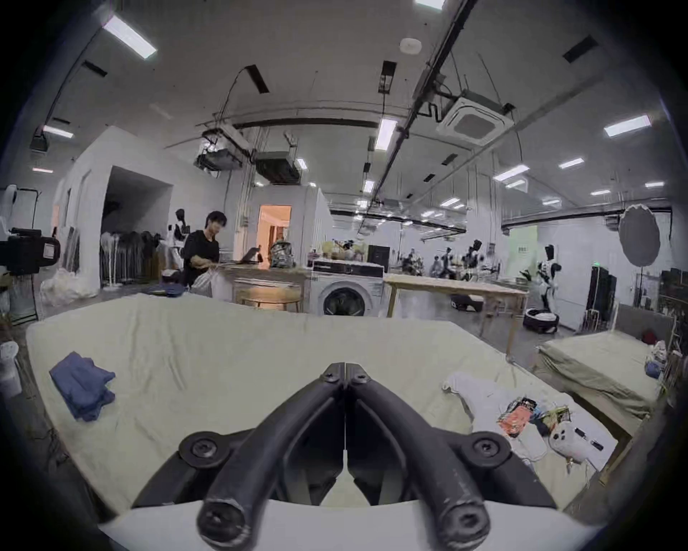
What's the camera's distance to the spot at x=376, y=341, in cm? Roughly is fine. roughly 82cm
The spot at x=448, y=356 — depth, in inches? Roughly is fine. roughly 27in
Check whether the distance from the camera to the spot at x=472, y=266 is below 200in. yep
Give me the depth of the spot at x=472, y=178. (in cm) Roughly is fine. roughly 562cm
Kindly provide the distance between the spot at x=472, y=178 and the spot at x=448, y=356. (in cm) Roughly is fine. roughly 735cm
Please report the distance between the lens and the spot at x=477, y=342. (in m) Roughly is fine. roughly 0.81m
